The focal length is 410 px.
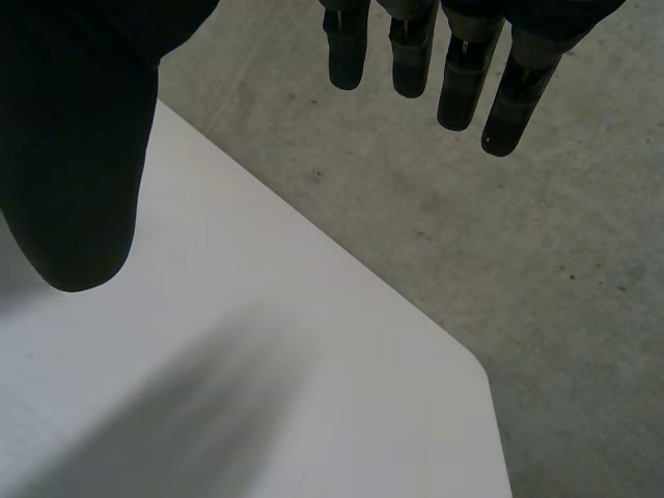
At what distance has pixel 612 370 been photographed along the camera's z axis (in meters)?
0.680

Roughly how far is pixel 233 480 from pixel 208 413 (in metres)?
0.054

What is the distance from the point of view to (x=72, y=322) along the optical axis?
0.998 ft

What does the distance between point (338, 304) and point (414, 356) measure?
0.136m

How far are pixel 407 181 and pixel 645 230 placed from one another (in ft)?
1.200

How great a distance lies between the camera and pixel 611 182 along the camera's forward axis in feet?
1.988

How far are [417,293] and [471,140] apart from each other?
273 mm

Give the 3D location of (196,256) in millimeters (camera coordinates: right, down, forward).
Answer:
(-150, 13, 466)

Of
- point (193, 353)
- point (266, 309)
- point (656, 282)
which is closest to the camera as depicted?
point (193, 353)

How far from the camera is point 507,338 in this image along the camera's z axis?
2.331 ft

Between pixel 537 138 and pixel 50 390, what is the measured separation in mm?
661

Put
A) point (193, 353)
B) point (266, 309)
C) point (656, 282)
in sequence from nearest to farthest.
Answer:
1. point (193, 353)
2. point (266, 309)
3. point (656, 282)

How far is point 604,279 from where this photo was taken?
64.5 centimetres

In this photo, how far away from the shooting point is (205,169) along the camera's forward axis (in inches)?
25.45

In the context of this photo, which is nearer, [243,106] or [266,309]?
[266,309]

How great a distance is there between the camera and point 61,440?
24.1 cm

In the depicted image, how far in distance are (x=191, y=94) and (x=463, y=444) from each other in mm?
698

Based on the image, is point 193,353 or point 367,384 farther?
point 367,384

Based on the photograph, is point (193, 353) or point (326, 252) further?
point (326, 252)

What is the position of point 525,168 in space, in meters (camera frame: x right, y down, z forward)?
(0.306, -0.120, 0.631)

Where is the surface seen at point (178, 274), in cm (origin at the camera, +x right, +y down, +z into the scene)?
(-15.5, 3.0, 42.3)

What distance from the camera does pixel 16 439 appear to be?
0.227 m

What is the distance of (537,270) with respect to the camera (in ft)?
2.189
